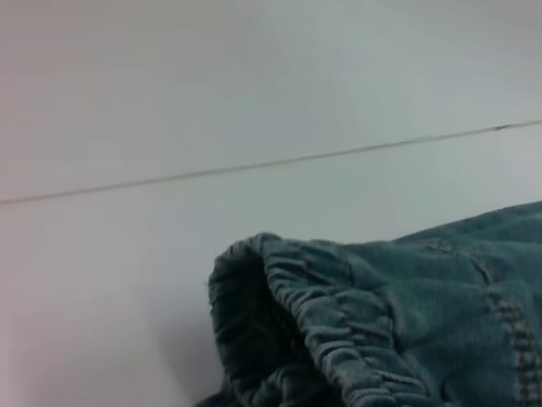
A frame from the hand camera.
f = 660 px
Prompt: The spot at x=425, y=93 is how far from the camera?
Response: Approximately 58.8 cm.

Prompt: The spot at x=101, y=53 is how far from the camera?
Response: Approximately 54.0 cm.

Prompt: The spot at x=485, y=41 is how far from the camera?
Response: Approximately 74.1 cm.

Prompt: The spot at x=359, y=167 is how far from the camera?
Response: Approximately 45.9 cm.

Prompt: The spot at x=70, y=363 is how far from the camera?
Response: Approximately 28.4 cm.

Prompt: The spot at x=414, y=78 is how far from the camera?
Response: Approximately 61.3 cm.

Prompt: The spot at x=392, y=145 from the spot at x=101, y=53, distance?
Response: About 24.6 cm, straight-line.

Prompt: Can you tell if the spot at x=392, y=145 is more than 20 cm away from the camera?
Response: yes

